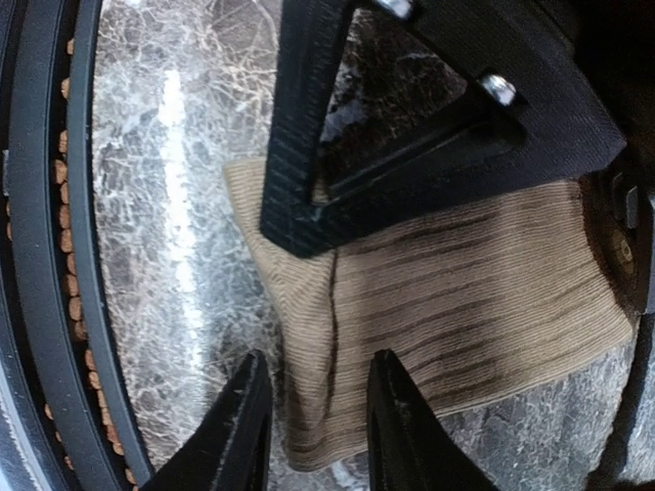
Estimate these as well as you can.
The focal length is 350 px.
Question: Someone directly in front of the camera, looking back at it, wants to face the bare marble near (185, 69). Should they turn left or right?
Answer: right

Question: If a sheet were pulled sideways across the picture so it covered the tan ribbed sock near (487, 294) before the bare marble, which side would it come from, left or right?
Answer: right

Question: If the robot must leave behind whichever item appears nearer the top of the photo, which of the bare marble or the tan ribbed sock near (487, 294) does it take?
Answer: the tan ribbed sock

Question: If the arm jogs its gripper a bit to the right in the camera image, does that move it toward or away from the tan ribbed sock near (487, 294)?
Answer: toward

